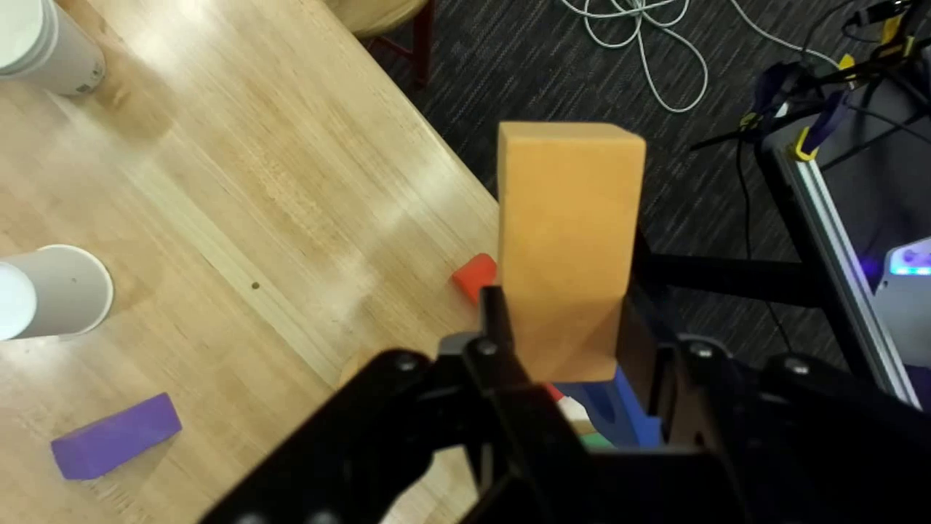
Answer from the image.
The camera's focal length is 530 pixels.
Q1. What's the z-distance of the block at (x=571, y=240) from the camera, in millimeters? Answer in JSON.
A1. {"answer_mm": 158}

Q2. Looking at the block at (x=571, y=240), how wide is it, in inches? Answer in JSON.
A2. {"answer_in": 1.6}

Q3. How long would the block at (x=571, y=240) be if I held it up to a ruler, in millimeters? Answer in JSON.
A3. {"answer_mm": 82}

